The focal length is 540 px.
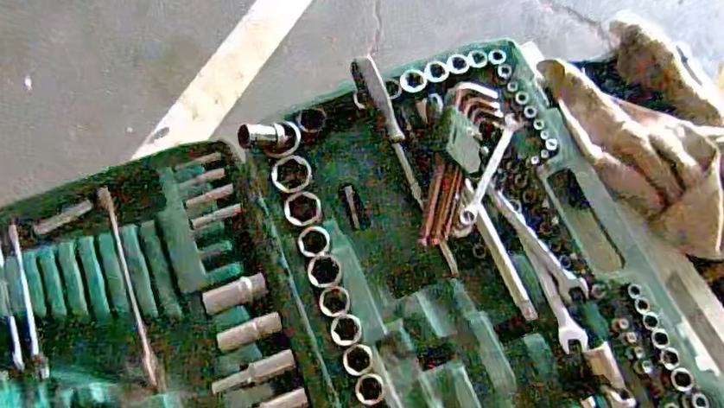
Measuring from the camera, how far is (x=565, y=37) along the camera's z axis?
4.761ft

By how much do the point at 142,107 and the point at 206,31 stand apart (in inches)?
11.05

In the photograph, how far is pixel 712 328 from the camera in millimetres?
522

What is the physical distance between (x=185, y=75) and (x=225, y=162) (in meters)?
1.068

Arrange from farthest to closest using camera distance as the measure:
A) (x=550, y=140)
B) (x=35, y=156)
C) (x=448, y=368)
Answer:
1. (x=35, y=156)
2. (x=550, y=140)
3. (x=448, y=368)

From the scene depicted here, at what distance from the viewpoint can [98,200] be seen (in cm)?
53.0

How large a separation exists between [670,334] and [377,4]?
1.262 meters

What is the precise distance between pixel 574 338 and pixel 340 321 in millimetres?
207

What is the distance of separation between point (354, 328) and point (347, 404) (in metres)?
0.063

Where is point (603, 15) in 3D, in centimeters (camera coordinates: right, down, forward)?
(70.3, -55.0, 158.5)

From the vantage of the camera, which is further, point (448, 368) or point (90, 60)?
point (90, 60)

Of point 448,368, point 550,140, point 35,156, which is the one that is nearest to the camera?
point 448,368

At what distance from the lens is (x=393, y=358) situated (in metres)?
0.491

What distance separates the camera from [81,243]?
20.36 inches

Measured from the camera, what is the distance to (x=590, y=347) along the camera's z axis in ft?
1.572

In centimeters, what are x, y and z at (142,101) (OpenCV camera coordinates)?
(-59.1, -27.6, 147.0)

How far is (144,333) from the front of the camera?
1.613ft

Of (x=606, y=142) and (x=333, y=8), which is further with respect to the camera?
(x=333, y=8)

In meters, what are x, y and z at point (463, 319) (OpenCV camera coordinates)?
(0.093, 0.106, 0.500)

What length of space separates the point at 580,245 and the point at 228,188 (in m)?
0.343

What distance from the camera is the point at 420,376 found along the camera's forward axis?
1.594ft

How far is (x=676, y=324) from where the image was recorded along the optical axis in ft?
1.575

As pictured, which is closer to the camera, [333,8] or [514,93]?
[514,93]
